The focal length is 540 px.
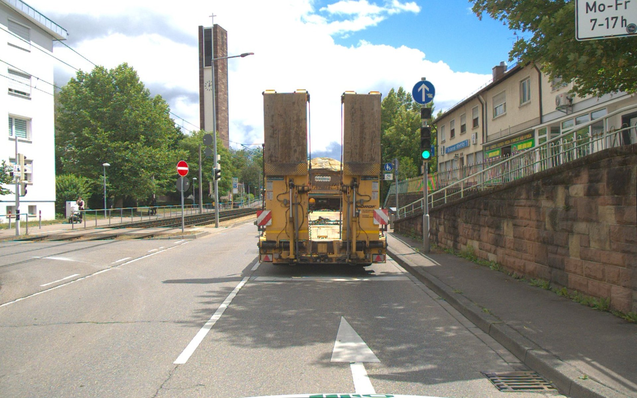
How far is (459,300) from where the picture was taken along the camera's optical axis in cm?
756

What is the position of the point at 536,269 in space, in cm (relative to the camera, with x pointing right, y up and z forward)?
(333, -109, 837)

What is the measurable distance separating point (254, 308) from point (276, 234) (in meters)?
2.91

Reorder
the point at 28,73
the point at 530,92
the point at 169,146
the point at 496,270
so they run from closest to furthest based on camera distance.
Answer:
the point at 496,270, the point at 530,92, the point at 28,73, the point at 169,146

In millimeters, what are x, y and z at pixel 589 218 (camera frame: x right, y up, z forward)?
(3382, -273, 6814)

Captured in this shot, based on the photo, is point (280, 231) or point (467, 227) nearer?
point (280, 231)

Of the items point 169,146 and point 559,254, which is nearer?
point 559,254

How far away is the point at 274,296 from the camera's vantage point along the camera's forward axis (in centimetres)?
840

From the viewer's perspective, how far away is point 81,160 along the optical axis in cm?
4668

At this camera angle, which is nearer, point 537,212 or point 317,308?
point 317,308

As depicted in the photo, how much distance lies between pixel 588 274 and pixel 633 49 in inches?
154

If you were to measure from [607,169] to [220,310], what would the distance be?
5244mm

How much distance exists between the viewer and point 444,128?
4651 centimetres

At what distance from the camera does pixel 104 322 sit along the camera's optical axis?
21.8ft

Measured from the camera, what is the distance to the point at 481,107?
36.1 meters

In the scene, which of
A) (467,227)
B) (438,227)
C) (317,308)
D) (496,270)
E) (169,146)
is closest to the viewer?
(317,308)

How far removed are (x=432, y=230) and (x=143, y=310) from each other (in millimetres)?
10024

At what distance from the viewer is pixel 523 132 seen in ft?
92.5

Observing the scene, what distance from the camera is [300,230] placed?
10070 millimetres

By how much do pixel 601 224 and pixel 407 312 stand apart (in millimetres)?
2648

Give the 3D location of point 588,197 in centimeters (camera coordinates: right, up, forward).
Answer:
(341, -2, 690)

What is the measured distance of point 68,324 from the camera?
21.5 feet

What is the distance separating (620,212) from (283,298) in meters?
4.73
